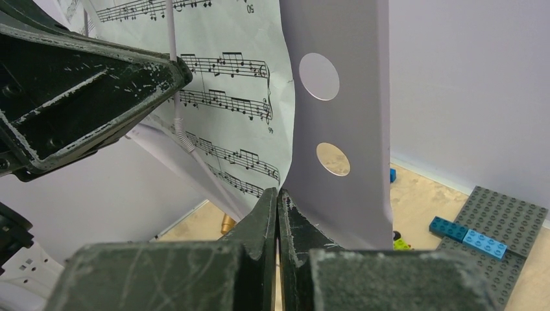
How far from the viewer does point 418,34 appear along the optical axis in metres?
0.562

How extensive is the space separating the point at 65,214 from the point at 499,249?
97.3cm

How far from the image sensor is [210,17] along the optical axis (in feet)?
0.416

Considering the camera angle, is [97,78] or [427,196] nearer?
[97,78]

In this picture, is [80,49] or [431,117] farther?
[431,117]

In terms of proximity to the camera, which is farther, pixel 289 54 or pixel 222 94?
pixel 222 94

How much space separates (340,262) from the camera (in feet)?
0.106

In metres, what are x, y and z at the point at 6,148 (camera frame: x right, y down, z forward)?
(-0.134, -0.006, 0.136)

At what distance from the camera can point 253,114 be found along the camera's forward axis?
5.32 inches

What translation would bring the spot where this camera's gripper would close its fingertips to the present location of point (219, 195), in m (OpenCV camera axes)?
(-0.042, 0.000, 0.055)

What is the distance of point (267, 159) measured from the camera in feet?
0.463

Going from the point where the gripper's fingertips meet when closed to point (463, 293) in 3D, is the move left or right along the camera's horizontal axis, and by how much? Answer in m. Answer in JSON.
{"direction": "right", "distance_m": 0.022}

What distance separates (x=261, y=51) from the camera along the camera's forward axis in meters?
0.116

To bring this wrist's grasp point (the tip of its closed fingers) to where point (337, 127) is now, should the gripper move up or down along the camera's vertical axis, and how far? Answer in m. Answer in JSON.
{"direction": "up", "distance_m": 0.039}

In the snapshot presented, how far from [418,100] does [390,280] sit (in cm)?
70.9

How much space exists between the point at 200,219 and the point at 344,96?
0.819 meters

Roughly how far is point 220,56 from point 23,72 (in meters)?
0.096

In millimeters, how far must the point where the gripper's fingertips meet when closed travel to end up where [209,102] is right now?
70

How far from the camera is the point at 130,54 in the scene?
13.0 centimetres

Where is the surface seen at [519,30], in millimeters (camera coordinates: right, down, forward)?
(372, -201, 434)

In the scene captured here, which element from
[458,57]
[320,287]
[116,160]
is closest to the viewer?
[320,287]

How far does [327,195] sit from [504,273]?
53.6cm

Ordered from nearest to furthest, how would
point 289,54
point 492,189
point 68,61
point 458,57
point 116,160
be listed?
point 289,54 < point 68,61 < point 458,57 < point 492,189 < point 116,160

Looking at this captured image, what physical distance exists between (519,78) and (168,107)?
562 millimetres

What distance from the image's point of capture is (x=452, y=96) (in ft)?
1.903

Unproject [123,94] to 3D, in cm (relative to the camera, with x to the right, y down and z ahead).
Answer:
(-7.6, -3.2, 13.6)

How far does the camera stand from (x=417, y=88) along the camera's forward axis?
2.082ft
